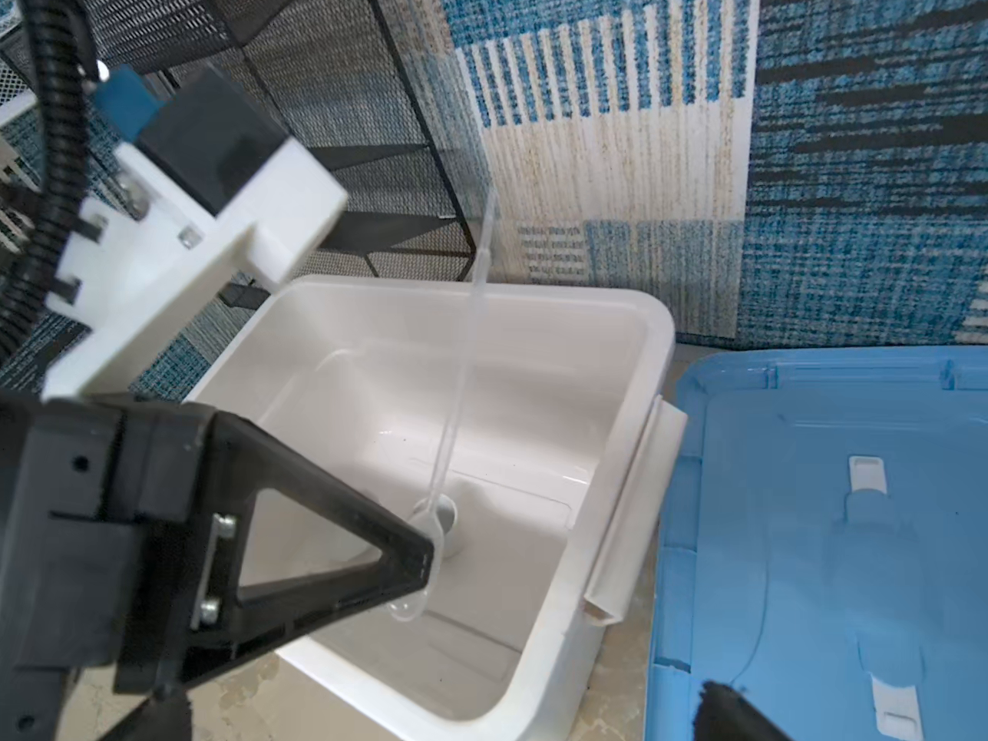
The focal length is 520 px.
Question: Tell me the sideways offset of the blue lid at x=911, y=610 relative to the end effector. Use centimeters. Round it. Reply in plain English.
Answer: 27 centimetres to the right to line up with the blue lid at x=911, y=610.

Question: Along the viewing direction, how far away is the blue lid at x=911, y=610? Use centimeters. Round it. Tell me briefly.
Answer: It's 30 centimetres away.

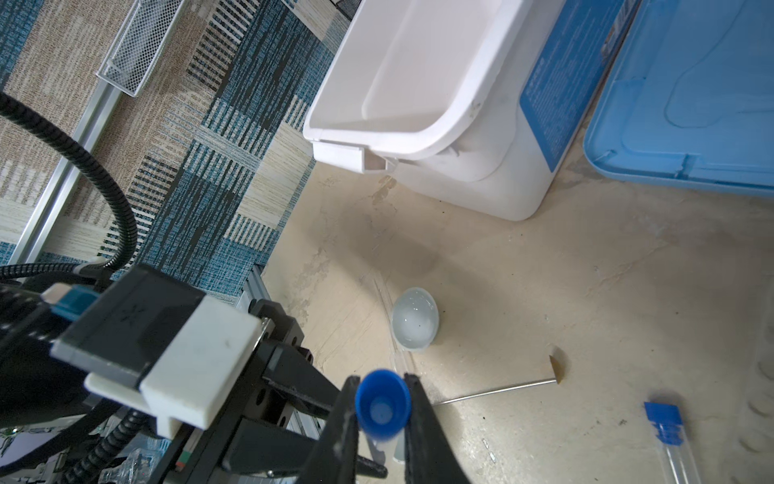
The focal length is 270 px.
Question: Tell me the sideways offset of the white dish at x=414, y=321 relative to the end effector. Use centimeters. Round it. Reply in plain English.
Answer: 4 centimetres to the right to line up with the white dish.

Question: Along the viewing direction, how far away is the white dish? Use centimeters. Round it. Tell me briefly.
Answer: It's 32 centimetres away.

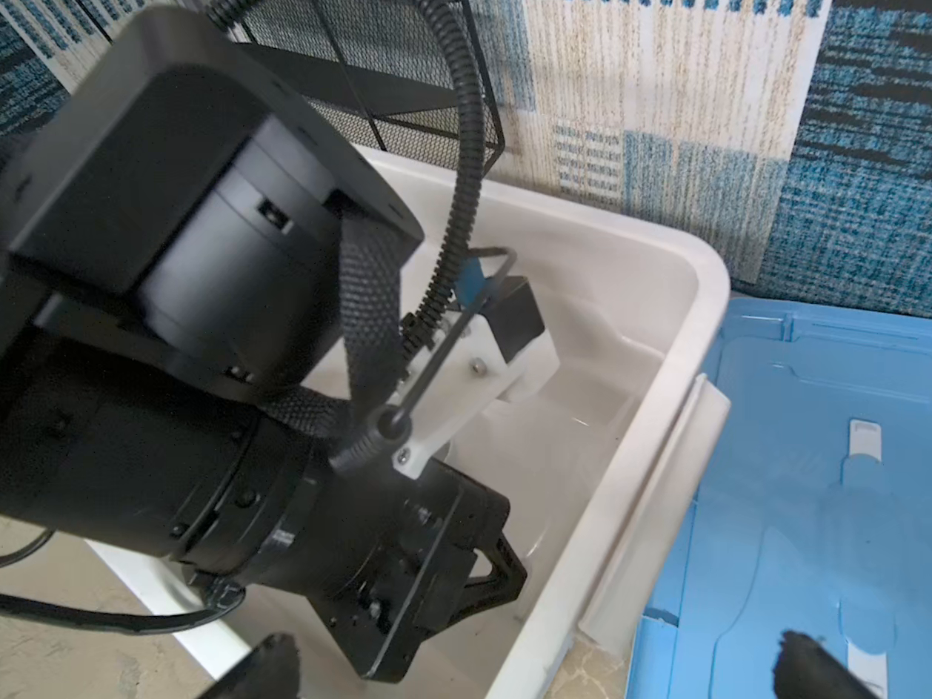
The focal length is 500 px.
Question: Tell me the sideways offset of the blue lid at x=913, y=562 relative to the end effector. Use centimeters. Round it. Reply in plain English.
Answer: 23 centimetres to the right to line up with the blue lid at x=913, y=562.

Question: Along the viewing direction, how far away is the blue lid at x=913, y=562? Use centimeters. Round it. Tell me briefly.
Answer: It's 30 centimetres away.

